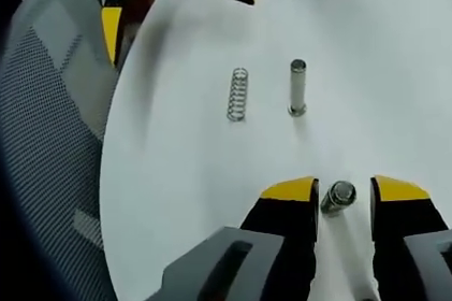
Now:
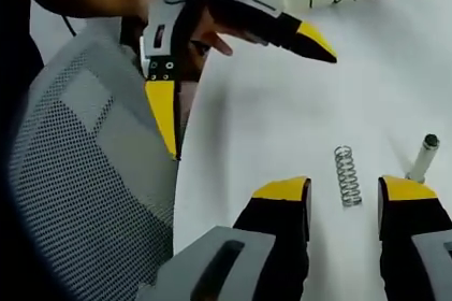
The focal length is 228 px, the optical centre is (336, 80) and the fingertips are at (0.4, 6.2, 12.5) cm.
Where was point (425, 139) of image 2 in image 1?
[292, 63]
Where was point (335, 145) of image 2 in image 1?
[235, 67]
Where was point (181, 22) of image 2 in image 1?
out of view
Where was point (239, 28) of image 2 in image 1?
out of view
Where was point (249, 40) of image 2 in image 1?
out of view
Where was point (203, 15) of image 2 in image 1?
out of view
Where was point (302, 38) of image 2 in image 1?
out of view
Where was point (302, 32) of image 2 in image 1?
out of view
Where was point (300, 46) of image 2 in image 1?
out of view
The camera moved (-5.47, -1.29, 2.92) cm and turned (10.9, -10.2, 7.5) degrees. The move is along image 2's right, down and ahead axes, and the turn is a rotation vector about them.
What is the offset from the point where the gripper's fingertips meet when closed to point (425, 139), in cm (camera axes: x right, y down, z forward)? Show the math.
Match in image 1: (292, 63)
Lens distortion: too large to triangulate
Depth by eye: about 13.5 cm
Right of the camera: about 5.7 cm
Down from the camera: about 3.8 cm
Offset = (right, down, depth) - fingertips = (5.7, 3.8, 13.5) - (0.4, 6.2, 12.5) = (5.3, -2.4, 1.0) cm
If I closed now, would that point be between the fingertips? no
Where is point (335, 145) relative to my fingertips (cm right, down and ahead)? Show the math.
Match in image 1: (235, 67)
Lens distortion: too large to triangulate
Depth by eye: about 20.4 cm
Right of the camera: about -0.1 cm
Down from the camera: about 6.0 cm
Offset = (right, down, depth) - fingertips = (-0.1, 6.0, 20.4) - (0.4, 6.2, 12.5) = (-0.5, -0.2, 7.9) cm
If I closed now, would that point be between the fingertips? no
